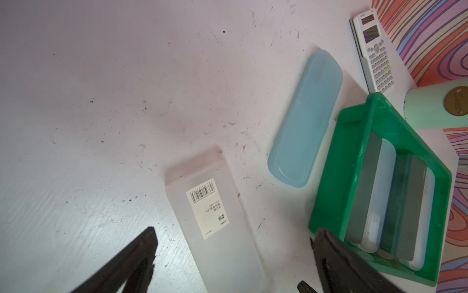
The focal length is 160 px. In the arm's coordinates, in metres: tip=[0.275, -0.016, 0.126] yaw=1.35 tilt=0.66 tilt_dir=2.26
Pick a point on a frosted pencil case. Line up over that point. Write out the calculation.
Frosted pencil case: at (215, 228)
Spot straight below the gripper: (194, 191)
Gap right in the picture ≈ 0.028 m
Gap up in the picture ≈ -0.048 m
Picture right, in the arm's axes = (cos(yaw), sin(yaw)) = (cos(1.35), sin(1.35)) = (0.219, 0.976)
Picture up, in the arm's axes = (-sin(yaw), cos(yaw)) = (-0.976, 0.219)
Move = gap right · picture right + gap up · picture up = 0.028 · (0.219, 0.976) + (-0.048) · (-0.976, 0.219) = (0.053, 0.017) m
Goal = tip + move = (0.275, -0.016) + (0.053, 0.017) = (0.328, 0.001) m
Length of the move = √(0.053² + 0.017²) = 0.056 m
Lined up before moving (within 0.02 m)? 0.056 ≥ 0.02, so no
